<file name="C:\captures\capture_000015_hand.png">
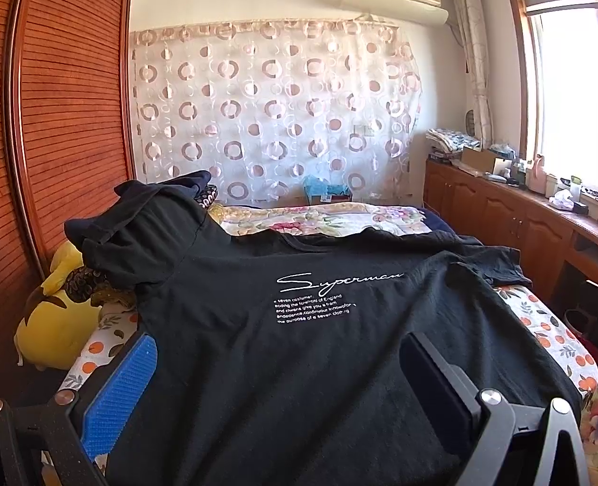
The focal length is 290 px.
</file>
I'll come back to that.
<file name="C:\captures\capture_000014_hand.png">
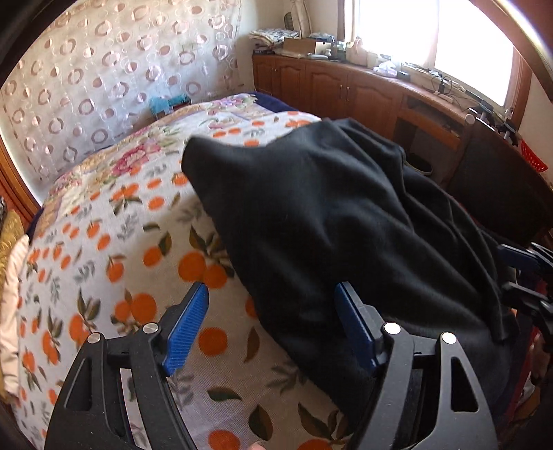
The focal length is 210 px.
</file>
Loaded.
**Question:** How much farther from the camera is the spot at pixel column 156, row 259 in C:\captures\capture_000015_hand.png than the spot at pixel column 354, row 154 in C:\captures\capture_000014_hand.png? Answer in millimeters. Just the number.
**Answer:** 165

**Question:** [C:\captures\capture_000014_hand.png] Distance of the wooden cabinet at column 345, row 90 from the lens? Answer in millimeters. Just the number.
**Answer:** 1037

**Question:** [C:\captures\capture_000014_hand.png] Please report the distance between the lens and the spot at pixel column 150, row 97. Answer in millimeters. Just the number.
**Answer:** 1260

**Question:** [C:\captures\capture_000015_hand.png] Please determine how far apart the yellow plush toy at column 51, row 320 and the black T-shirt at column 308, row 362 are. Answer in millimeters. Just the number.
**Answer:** 512

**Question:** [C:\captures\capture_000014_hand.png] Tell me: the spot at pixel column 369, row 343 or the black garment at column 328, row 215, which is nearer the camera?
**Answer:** spot at pixel column 369, row 343

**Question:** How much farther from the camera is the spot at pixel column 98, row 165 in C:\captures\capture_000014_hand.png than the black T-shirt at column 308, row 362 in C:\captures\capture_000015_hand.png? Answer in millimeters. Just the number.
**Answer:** 506

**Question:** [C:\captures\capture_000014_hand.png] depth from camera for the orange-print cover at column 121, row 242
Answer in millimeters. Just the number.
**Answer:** 168

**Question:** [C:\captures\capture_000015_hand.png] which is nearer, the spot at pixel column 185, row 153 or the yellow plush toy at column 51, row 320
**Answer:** yellow plush toy at column 51, row 320

